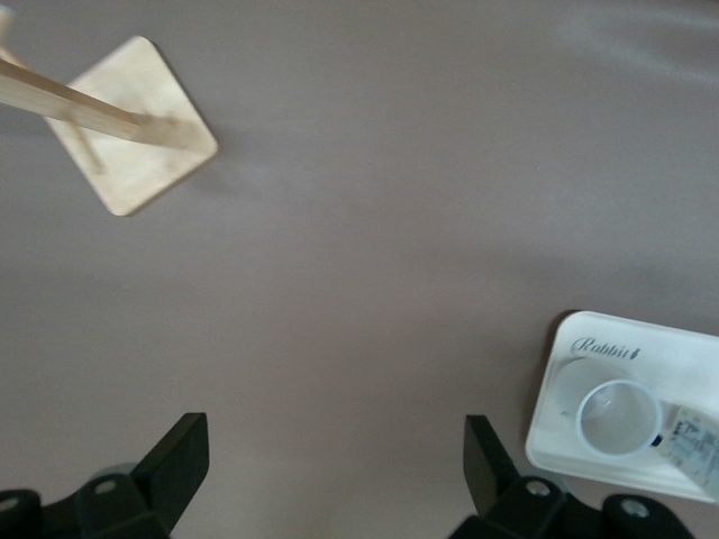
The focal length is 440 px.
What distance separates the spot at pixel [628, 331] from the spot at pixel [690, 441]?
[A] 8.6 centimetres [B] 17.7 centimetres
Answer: [B] 17.7 centimetres
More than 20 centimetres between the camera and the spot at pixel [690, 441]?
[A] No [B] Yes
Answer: [B] Yes
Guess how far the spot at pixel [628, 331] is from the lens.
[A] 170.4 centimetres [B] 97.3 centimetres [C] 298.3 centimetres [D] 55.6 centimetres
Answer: [D] 55.6 centimetres
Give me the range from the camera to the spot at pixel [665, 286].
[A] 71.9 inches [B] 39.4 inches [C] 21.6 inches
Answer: [C] 21.6 inches
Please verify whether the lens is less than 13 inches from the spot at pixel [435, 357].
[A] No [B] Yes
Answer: [A] No
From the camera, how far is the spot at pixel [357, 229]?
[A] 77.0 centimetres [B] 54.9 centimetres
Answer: [B] 54.9 centimetres
